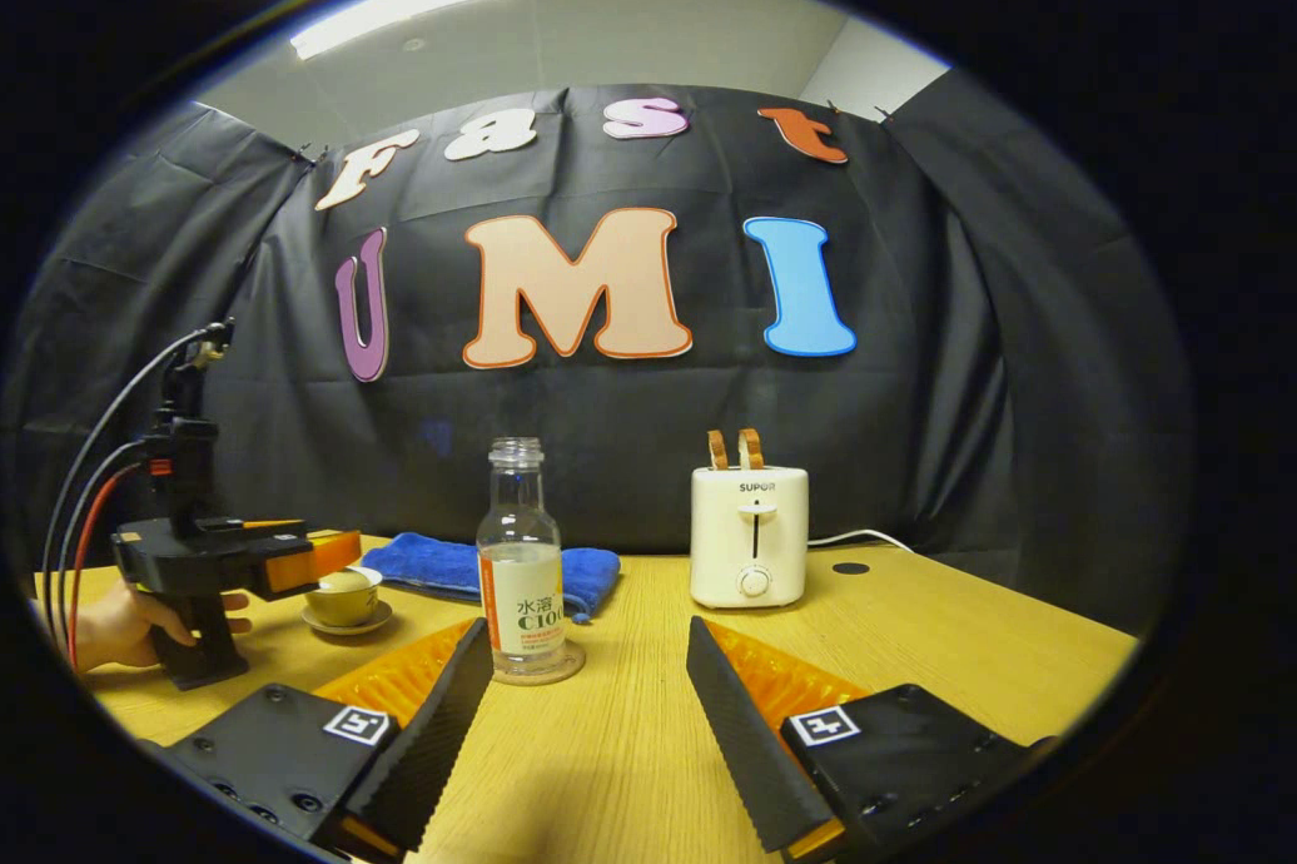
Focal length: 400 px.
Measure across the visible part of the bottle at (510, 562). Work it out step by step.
Actual size ≈ 6.3 cm
Endpoints: (479, 568), (561, 553)
Size in pixels = √((561 - 479)² + (568 - 553)²) = 83 px
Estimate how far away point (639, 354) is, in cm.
62.0
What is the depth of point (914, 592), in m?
0.351
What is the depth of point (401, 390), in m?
0.688
